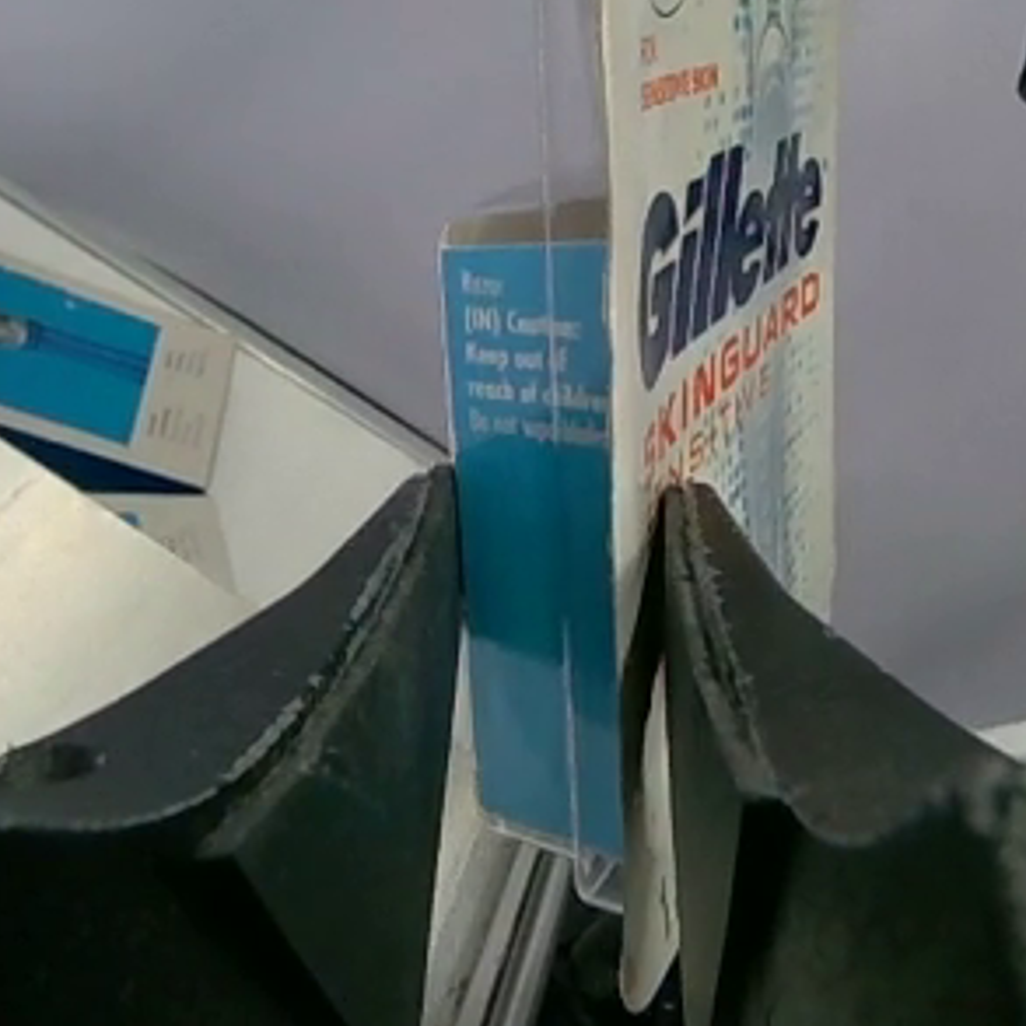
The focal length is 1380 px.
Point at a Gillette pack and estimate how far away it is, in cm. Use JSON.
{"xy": [106, 383], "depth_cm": 68.4}
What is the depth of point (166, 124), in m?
0.800
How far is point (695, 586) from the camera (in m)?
0.109
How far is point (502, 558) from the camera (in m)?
0.141
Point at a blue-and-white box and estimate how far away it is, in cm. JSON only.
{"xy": [527, 295], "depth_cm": 13.5}
